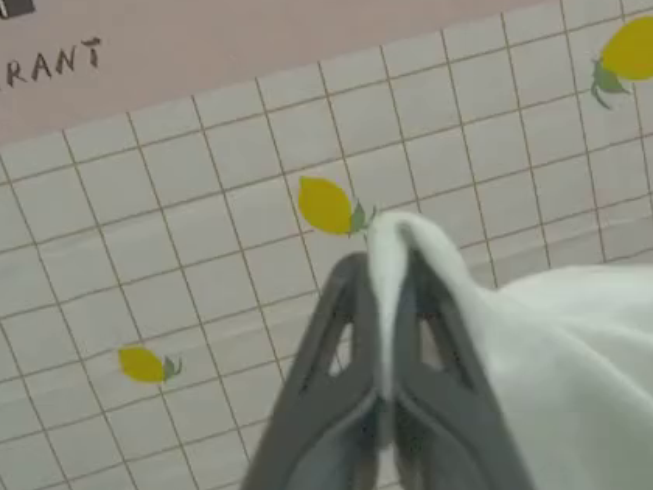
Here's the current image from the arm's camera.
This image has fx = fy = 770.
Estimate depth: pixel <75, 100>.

0.558 m.

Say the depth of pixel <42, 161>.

0.567 m.

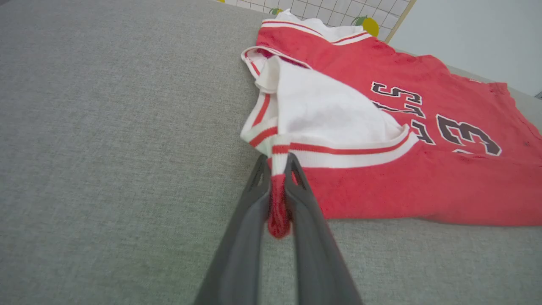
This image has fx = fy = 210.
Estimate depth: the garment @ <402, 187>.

0.159 m.

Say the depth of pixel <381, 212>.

0.145 m.

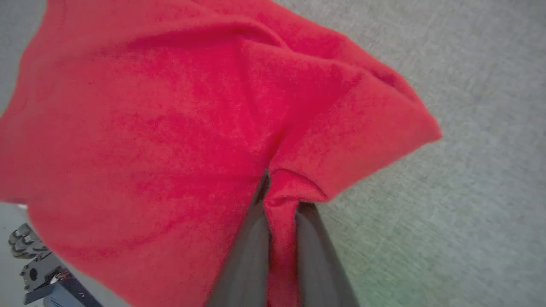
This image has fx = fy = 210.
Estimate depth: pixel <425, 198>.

0.088 m.

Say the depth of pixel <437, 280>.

0.085 m.

